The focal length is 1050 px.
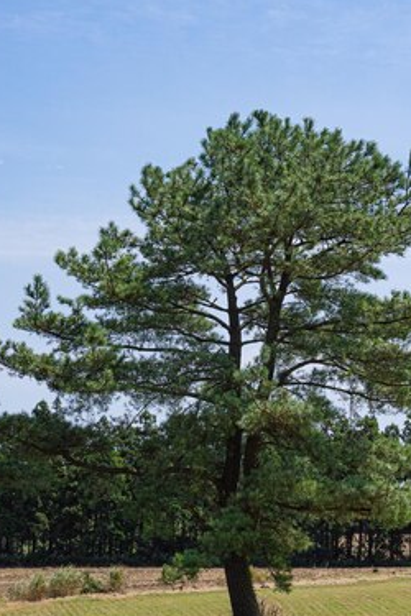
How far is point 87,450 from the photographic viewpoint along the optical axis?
81.8 feet

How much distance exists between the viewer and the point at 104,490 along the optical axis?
85.1 ft

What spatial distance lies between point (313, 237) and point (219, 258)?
222cm

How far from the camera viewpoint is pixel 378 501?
2224cm

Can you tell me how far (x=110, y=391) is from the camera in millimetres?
24207

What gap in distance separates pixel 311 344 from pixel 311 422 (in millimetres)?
2653

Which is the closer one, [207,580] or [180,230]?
[180,230]

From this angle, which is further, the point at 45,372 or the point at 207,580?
the point at 207,580

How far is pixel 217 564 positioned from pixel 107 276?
7009 millimetres

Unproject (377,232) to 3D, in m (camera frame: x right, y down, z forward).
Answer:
(3.83, -1.69, 23.21)

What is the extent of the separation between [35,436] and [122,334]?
3125 mm

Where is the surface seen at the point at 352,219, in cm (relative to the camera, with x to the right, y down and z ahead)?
(327, -198, 2318)

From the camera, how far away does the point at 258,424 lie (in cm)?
2200

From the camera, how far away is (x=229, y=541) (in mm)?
22094

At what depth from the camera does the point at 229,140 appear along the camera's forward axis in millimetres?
24082

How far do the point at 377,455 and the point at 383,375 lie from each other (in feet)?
7.13

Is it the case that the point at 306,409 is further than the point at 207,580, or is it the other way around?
the point at 207,580

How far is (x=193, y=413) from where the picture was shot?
24.2 m

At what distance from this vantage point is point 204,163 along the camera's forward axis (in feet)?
81.6

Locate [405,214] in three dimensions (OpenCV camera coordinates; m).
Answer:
(4.69, -2.20, 24.42)

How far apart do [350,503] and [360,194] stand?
7055 millimetres
